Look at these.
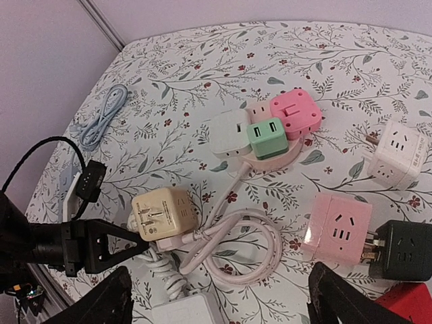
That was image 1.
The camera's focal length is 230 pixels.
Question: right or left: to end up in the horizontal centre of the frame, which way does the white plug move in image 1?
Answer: left

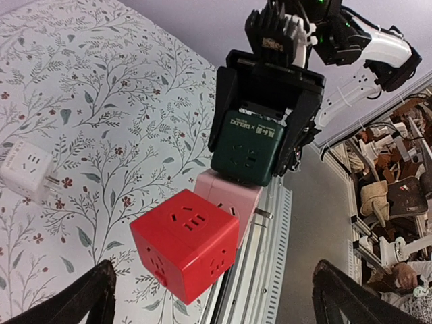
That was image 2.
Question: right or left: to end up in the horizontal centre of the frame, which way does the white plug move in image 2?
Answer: right

